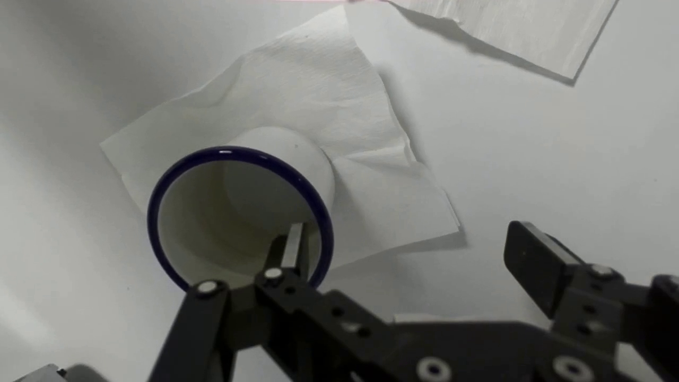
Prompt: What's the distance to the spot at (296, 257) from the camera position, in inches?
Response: Depth: 5.0 inches.

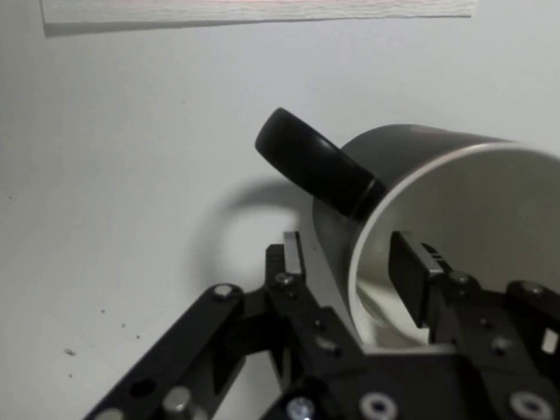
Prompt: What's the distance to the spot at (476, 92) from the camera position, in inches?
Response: Depth: 8.0 inches.

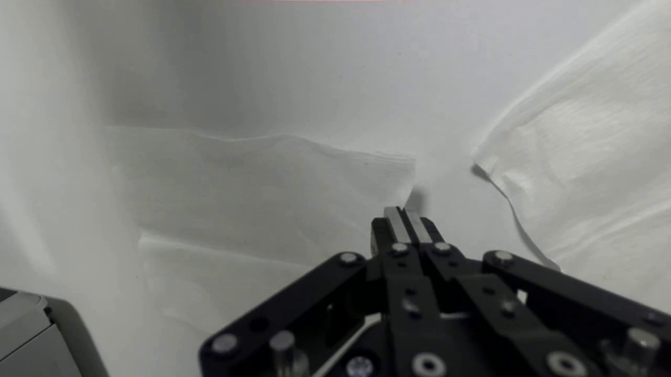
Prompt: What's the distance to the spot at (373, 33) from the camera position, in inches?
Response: Depth: 6.2 inches.

